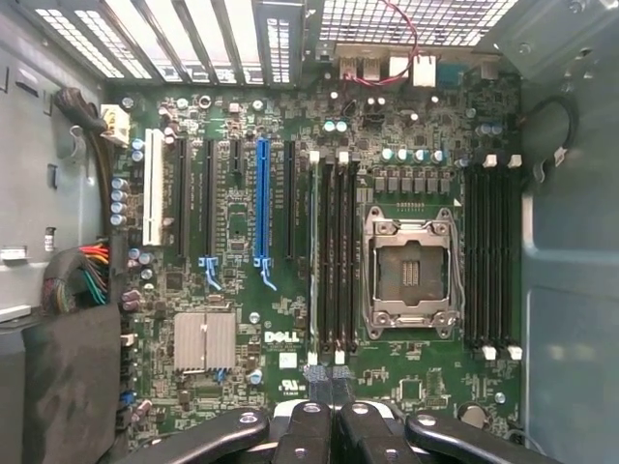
true distance the surface at (136,243) to the surface at (221,222)	6.6 cm
true distance the surface at (57,248) to the surface at (315,77)	22.3 cm
true distance the surface at (295,315) to the surface at (565,420)	20.3 cm
